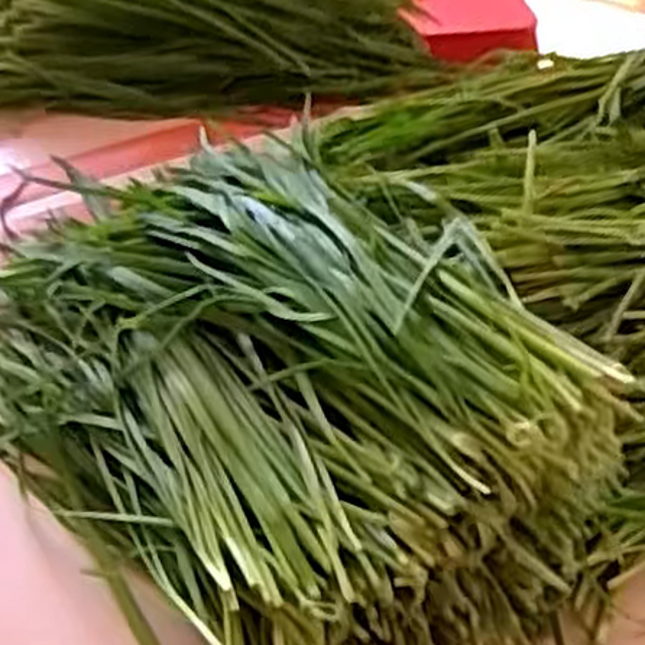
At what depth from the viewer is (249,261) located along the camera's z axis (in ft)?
1.483

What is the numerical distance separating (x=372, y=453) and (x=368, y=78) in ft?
1.265

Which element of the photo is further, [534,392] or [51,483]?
[51,483]

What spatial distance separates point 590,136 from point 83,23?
327mm

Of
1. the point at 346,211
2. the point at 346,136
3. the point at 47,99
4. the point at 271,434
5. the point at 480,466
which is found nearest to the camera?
the point at 480,466

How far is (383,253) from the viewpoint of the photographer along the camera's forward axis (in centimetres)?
43.1

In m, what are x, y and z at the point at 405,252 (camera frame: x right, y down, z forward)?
(0.032, -0.027, 0.430)

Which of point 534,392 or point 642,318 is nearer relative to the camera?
point 534,392

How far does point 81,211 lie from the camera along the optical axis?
60.8 centimetres

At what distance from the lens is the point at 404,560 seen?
36.1 centimetres

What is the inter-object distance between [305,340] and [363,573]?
0.098 m

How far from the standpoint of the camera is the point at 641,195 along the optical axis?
0.537 meters

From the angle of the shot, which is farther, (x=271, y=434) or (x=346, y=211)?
(x=346, y=211)

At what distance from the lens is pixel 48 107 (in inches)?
27.22

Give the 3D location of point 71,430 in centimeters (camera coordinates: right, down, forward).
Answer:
(-11.2, 4.8, 46.7)

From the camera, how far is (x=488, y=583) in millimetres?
394

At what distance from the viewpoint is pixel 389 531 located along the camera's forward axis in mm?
368

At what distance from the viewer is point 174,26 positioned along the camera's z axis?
70.5cm

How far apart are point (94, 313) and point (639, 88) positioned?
1.057 ft

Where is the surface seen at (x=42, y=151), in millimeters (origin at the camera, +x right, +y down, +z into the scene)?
(-174, -105, 669)

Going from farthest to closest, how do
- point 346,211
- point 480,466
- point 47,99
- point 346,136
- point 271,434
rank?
point 47,99 > point 346,136 > point 346,211 > point 271,434 > point 480,466

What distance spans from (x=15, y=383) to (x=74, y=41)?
11.00 inches

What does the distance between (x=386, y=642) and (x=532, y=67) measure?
378 millimetres
